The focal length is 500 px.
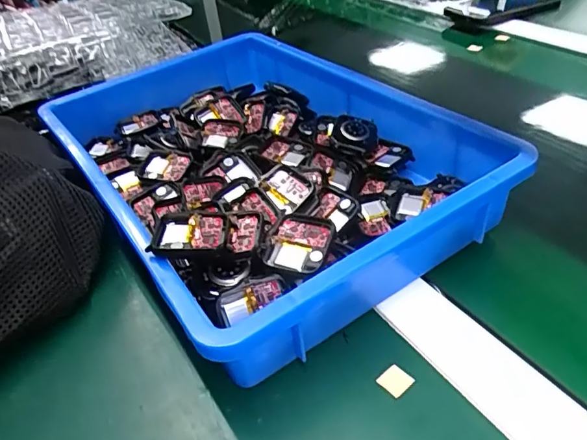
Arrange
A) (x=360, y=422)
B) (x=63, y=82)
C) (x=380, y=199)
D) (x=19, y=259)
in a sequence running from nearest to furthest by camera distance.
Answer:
(x=360, y=422), (x=19, y=259), (x=380, y=199), (x=63, y=82)

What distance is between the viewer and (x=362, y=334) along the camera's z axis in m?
0.307

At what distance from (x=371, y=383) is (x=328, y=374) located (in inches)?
0.98

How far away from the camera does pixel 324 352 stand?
299mm

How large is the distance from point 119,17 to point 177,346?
0.359 metres

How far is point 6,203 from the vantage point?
0.322 m

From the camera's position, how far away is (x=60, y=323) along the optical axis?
33.5 centimetres

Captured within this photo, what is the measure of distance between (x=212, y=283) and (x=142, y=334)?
0.078 meters

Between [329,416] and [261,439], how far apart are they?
0.125 ft

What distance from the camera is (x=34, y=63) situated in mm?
501

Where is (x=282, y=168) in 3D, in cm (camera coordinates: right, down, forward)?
(-0.8, -3.7, 35.6)

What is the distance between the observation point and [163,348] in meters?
0.317

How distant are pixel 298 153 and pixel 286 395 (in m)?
0.211

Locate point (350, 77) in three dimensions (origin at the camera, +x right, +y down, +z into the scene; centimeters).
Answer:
(5.2, -12.9, 45.3)

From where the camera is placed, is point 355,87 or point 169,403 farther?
point 355,87

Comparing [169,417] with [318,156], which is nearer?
[169,417]

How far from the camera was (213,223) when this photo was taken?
0.300 m

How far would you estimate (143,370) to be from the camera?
12.05 inches

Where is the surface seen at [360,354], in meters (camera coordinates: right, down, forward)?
(0.040, 0.080, 0.295)

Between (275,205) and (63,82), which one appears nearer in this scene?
(275,205)

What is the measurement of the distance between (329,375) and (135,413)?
0.369 feet

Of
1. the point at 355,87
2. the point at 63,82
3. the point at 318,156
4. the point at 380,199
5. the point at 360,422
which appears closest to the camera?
the point at 360,422

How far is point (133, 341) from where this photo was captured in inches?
12.89
